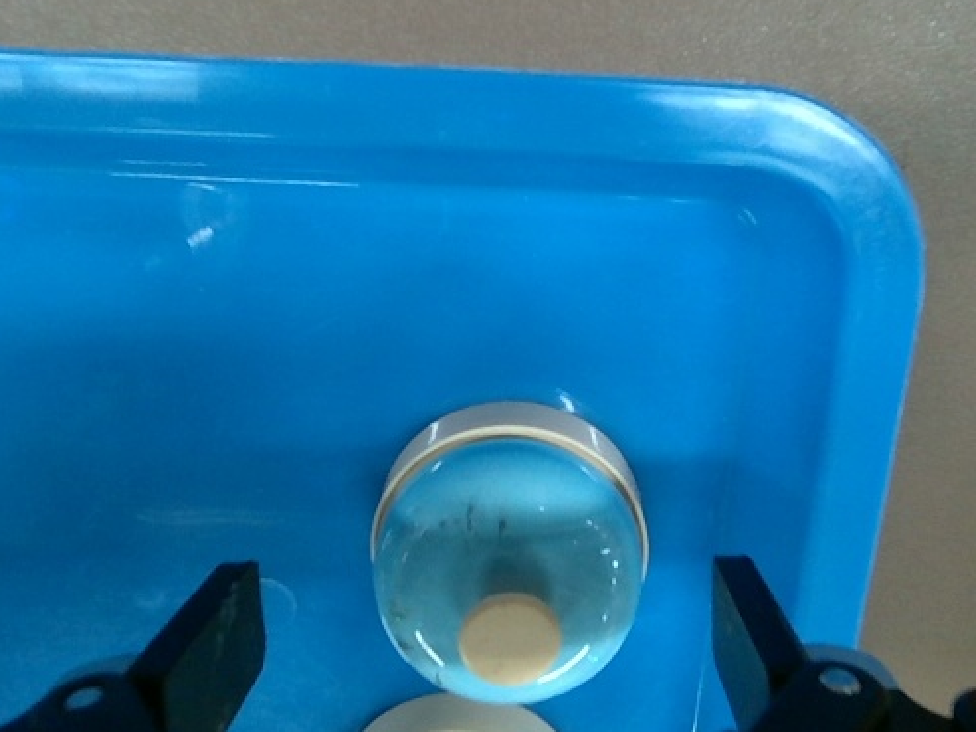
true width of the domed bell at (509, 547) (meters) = 0.06
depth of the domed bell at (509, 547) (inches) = 6
